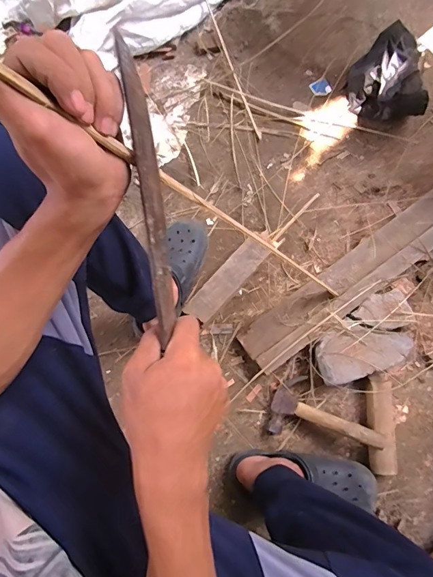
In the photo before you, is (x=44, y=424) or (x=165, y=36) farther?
(x=165, y=36)

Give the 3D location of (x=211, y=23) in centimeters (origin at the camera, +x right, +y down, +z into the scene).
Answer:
(-1.2, -65.9, 94.0)

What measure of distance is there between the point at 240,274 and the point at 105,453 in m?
0.48

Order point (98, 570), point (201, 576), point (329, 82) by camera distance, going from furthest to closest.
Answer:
point (329, 82) > point (98, 570) > point (201, 576)

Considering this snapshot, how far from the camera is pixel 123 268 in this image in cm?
58.2

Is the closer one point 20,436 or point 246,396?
point 20,436

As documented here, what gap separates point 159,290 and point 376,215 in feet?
2.33

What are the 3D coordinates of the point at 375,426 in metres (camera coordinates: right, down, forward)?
(0.303, 0.262, 0.724)

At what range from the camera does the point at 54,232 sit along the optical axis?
0.929ft

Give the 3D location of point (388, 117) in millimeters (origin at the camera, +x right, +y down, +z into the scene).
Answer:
(393, -391, 860)

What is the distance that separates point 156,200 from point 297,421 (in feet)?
2.05

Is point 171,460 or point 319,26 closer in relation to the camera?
point 171,460

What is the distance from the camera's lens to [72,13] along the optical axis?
2.947ft

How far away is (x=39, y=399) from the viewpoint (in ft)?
1.34

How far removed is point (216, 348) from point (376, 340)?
0.33 metres

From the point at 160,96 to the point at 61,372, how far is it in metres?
0.77

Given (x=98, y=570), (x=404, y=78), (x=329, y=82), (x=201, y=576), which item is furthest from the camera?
(x=329, y=82)

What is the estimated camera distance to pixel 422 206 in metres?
0.81

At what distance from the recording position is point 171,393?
0.29 meters

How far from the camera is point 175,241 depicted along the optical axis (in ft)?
2.68

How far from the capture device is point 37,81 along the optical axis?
22.4 cm

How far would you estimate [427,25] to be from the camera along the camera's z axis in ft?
3.02

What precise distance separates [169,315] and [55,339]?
15.1 centimetres
